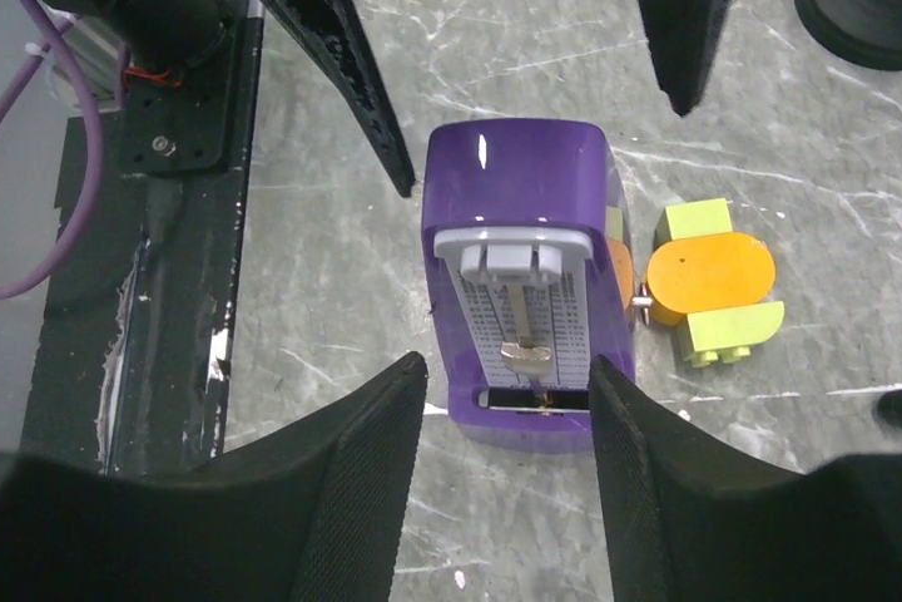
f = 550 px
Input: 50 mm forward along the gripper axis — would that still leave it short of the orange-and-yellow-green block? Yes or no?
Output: yes
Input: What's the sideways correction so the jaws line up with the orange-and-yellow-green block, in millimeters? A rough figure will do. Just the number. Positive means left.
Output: -99
